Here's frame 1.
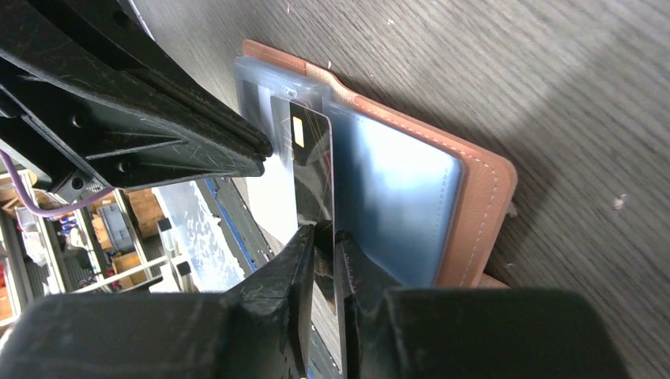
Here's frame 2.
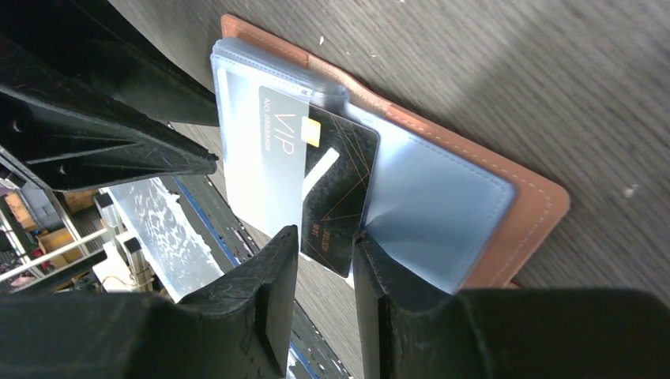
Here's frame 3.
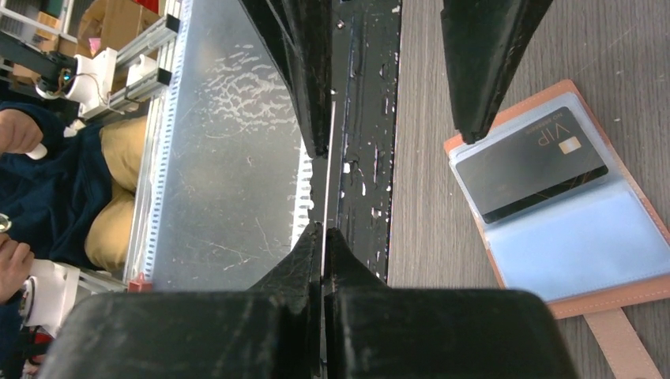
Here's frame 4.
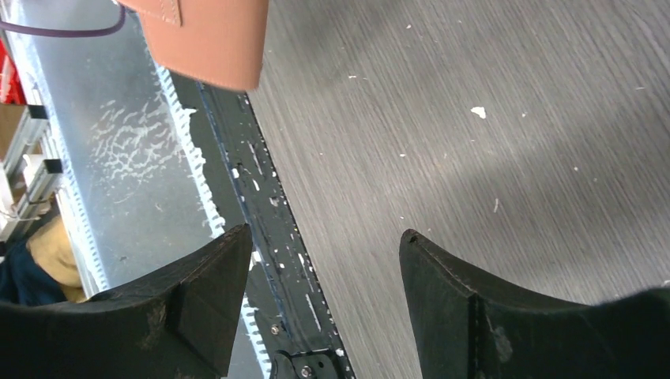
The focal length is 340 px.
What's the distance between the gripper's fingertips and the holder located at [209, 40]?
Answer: 13.7 cm
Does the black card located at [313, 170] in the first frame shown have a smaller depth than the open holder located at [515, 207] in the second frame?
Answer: no
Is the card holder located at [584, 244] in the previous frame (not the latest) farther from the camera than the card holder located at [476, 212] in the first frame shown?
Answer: yes
